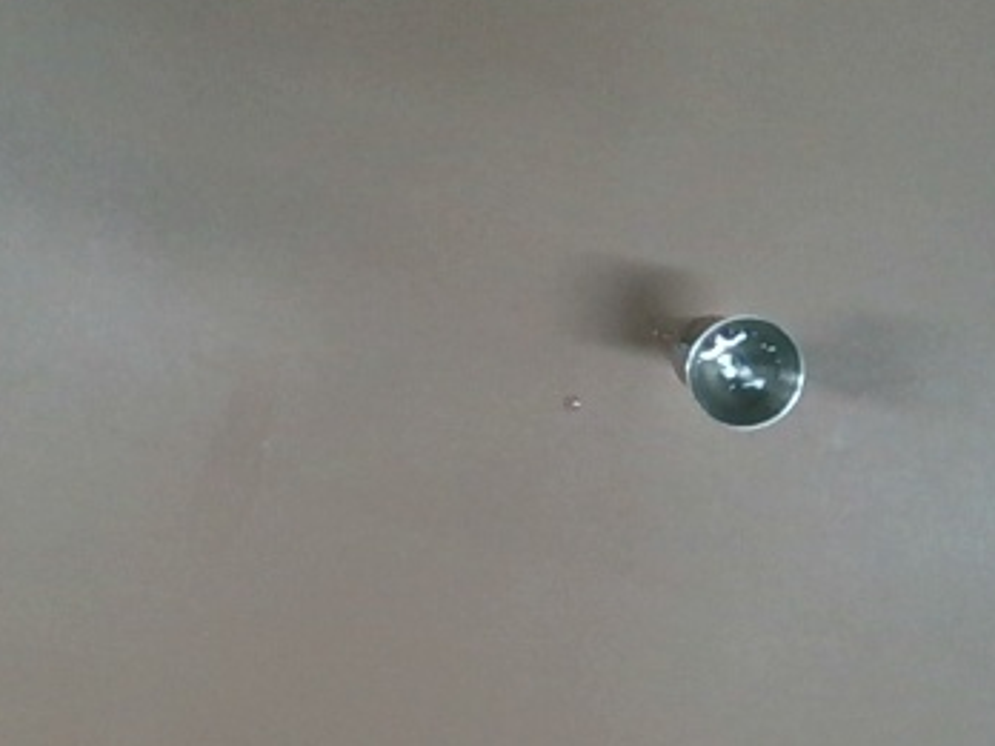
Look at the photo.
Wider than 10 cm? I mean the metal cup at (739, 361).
Nope
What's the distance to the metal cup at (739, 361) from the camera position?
Approximately 472 mm
